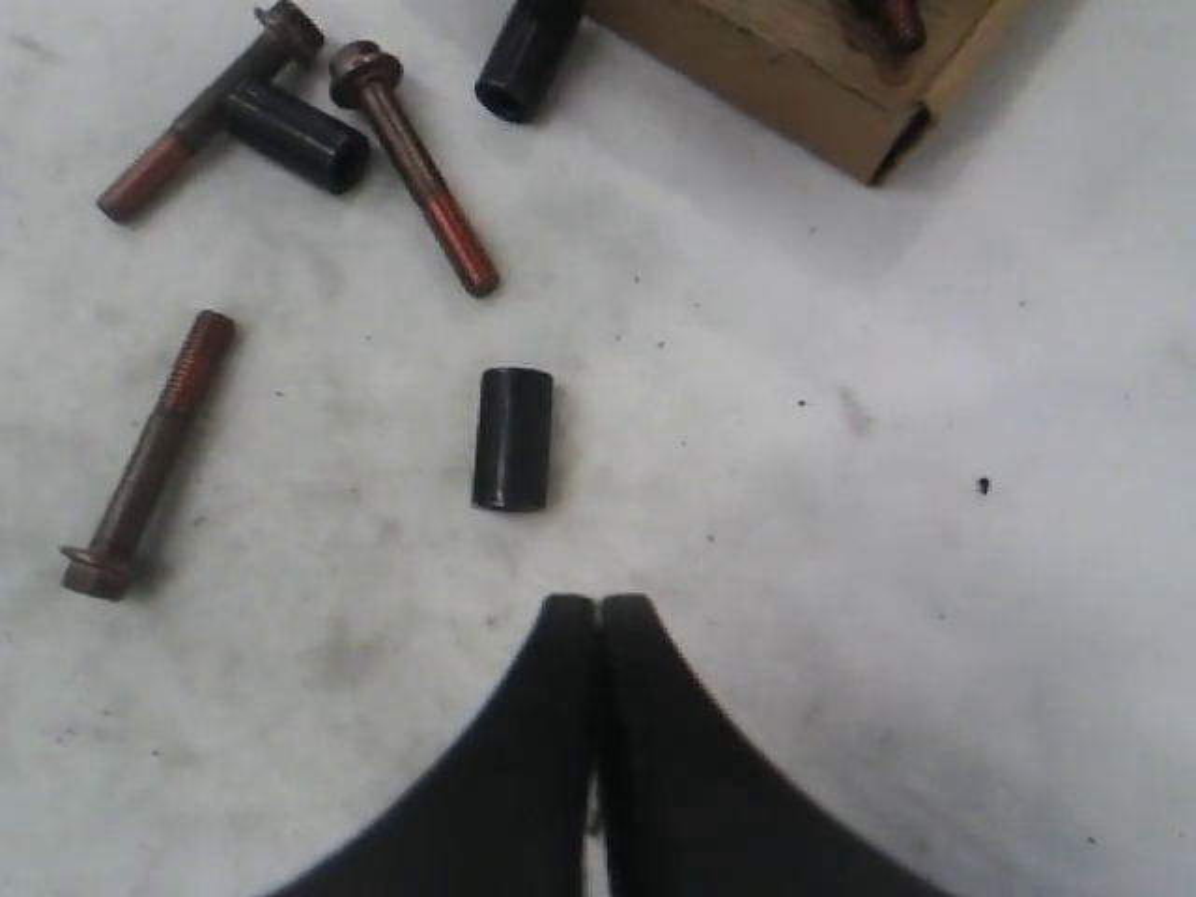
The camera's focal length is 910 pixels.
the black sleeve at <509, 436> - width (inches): 0.7
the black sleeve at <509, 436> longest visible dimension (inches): 1.3
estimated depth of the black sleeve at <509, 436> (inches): 8.0
